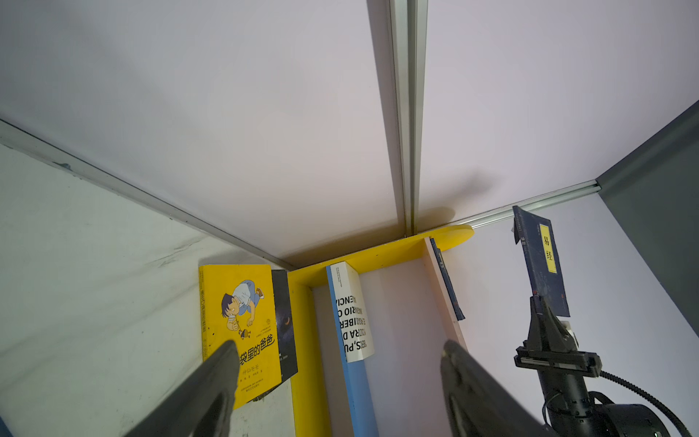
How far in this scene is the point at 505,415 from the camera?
0.061 metres

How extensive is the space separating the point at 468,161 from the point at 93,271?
58.9 centimetres

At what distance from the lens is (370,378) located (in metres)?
0.729

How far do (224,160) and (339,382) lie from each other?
2.294 ft

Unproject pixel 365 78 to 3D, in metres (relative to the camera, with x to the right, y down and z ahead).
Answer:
(0.026, -0.150, 0.289)

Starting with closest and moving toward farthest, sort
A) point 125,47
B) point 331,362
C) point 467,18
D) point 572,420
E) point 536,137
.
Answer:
point 125,47
point 467,18
point 572,420
point 536,137
point 331,362

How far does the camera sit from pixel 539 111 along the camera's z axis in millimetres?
402

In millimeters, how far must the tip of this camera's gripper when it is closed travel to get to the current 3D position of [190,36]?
271

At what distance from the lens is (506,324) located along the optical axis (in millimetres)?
693

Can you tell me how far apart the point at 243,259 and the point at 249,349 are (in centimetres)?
17.6

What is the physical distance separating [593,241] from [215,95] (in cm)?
98.3

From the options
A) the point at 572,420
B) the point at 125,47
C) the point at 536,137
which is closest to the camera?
the point at 125,47

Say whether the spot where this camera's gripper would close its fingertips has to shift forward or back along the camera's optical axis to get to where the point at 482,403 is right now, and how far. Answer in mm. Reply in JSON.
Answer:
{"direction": "back", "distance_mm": 25}

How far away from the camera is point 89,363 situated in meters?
0.241

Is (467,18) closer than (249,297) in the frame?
Yes

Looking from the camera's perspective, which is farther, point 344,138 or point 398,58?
point 344,138

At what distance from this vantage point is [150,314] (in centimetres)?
31.2

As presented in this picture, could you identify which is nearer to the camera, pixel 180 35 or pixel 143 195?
pixel 180 35

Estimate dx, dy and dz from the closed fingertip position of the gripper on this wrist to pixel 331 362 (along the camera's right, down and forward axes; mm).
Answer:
(-34, 384, 682)

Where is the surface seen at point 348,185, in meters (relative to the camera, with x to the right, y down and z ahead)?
(0.011, -0.053, 0.480)

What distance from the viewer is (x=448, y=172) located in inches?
20.23

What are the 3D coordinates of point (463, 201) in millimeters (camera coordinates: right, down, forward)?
(327, -34, 668)

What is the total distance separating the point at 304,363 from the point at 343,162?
53.4cm

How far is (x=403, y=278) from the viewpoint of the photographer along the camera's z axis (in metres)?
0.799

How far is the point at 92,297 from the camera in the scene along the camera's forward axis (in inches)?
10.15

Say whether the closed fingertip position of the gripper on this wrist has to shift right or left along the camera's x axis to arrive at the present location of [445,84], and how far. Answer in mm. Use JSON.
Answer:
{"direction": "right", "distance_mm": 133}

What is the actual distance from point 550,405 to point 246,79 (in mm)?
602
